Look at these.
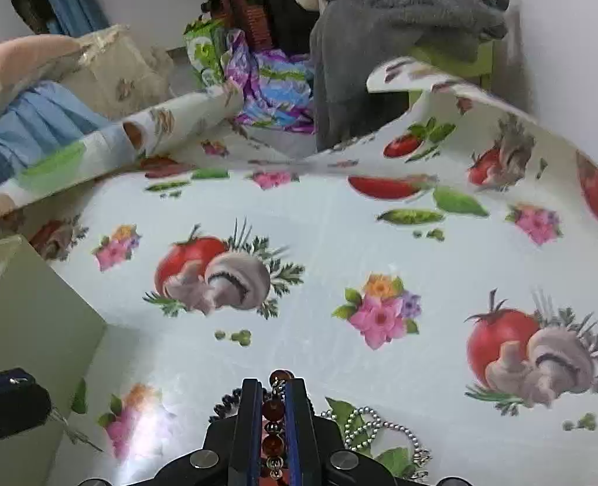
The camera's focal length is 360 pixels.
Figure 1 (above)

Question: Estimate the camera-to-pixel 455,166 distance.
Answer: 0.417 m

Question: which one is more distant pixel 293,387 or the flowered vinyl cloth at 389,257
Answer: the flowered vinyl cloth at 389,257

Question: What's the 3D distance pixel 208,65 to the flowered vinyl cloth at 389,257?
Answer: 1.262 m

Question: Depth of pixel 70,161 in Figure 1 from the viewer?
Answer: 0.358 m

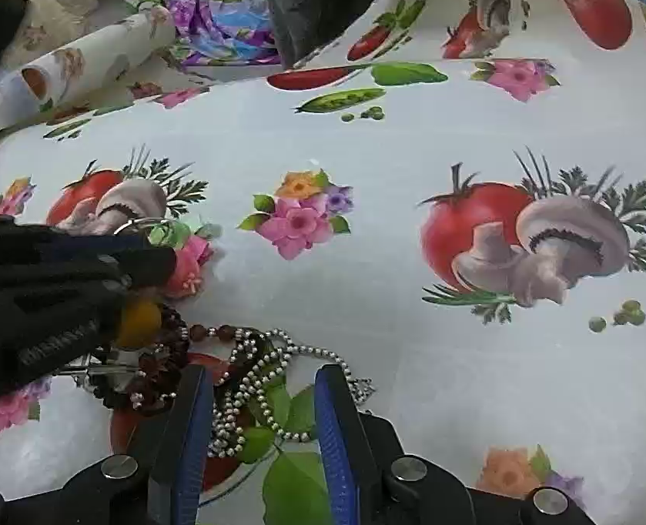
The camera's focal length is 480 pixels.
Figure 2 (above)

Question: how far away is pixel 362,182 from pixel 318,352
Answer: 0.095 m

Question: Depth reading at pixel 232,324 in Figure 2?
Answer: 0.212 m

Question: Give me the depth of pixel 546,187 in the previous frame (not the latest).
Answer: 0.293 m

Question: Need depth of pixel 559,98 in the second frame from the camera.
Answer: 0.245 m

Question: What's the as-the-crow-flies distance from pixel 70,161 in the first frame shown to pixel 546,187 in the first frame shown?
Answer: 0.514 m

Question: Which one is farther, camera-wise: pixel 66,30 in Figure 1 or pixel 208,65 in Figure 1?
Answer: pixel 66,30 in Figure 1

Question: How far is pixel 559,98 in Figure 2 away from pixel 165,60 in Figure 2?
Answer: 0.631 m

